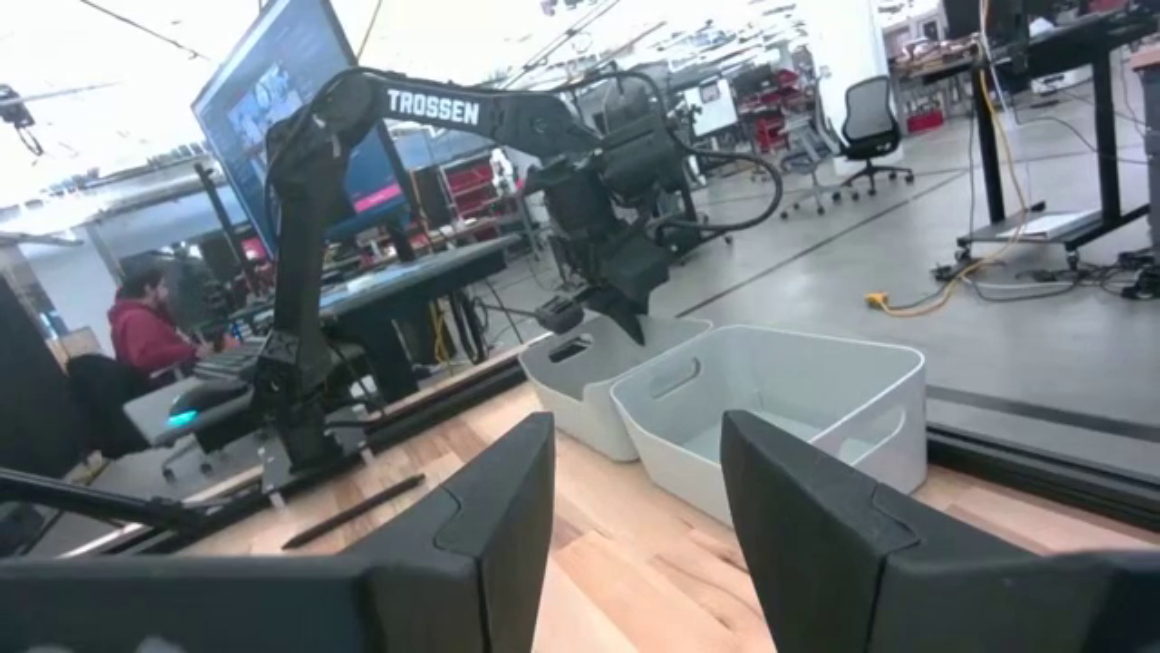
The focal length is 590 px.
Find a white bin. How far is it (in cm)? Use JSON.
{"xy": [836, 389], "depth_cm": 43.0}
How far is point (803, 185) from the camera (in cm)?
589.8
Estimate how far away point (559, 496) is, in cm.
49.6
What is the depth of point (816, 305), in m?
3.23
